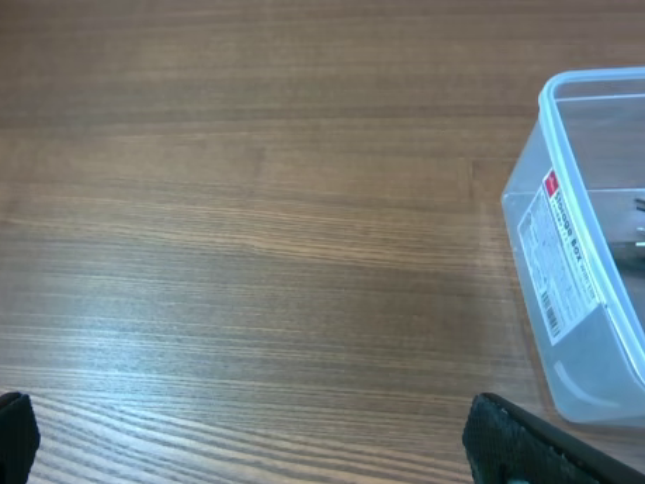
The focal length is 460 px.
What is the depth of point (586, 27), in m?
0.412
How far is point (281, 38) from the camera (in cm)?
45.2
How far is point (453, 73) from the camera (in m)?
0.401
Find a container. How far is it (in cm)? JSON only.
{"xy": [614, 147], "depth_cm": 28.9}
